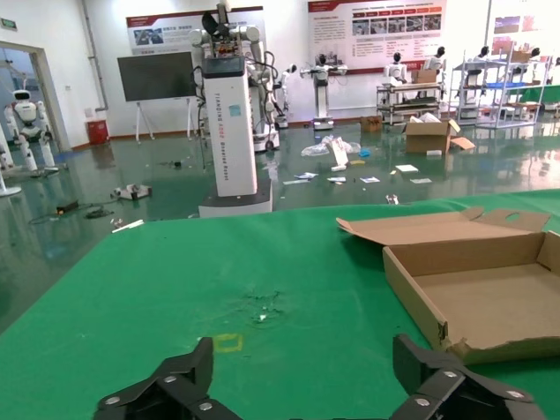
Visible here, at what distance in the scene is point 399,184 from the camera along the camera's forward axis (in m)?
3.29

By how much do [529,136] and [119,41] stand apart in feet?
22.00

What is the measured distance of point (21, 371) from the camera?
0.40 metres

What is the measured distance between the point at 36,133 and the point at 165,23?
2.90 m

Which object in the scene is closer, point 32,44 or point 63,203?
point 63,203

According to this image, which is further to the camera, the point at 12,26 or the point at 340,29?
the point at 340,29

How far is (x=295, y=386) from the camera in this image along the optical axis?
1.182 feet

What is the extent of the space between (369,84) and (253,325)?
6513 millimetres

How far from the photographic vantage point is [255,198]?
7.621ft

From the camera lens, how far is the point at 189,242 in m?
0.71

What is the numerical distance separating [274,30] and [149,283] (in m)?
6.39

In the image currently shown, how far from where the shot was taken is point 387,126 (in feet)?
19.11

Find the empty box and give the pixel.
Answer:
(491, 299)

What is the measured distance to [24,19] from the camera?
5092 millimetres

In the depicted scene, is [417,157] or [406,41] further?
[406,41]

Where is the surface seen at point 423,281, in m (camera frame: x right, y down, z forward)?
(0.212, 0.106, 0.511)

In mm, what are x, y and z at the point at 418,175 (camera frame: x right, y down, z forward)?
(1407, -355, 3519)

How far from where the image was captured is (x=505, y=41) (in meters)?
5.52
